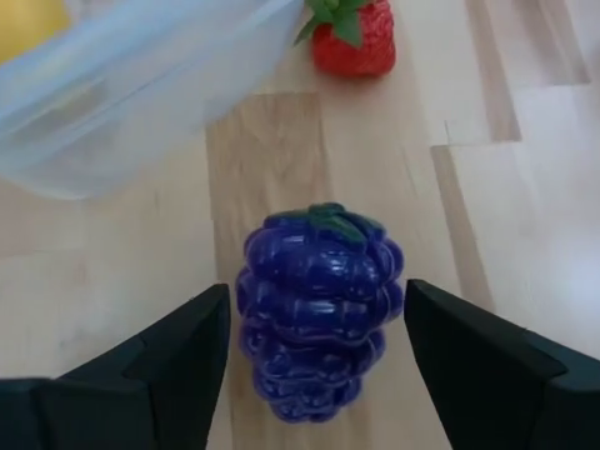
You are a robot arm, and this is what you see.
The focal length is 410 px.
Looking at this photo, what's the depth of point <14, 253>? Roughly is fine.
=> 5 inches.
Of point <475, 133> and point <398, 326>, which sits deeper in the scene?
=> Point <475, 133>.
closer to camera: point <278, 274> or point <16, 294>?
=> Point <278, 274>.
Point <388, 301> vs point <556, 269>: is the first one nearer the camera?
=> Yep.
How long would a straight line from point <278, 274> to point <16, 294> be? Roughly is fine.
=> 4 inches.
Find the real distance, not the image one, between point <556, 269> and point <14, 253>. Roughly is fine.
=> 8 inches.
